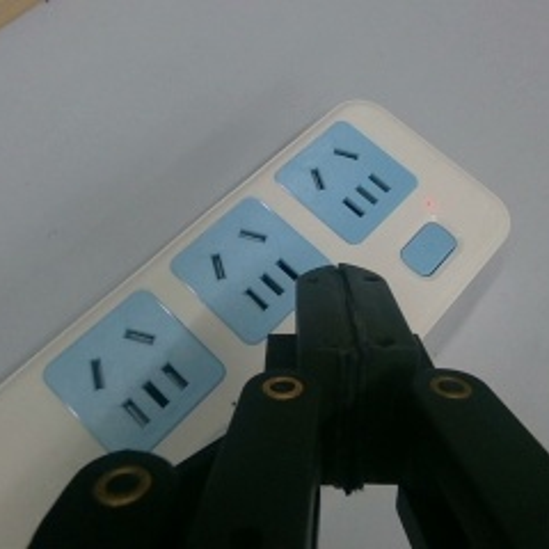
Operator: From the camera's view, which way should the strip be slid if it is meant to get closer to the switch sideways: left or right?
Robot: Right.
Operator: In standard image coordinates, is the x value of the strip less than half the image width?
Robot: Yes.
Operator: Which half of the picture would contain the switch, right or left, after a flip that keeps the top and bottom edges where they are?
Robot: Left.
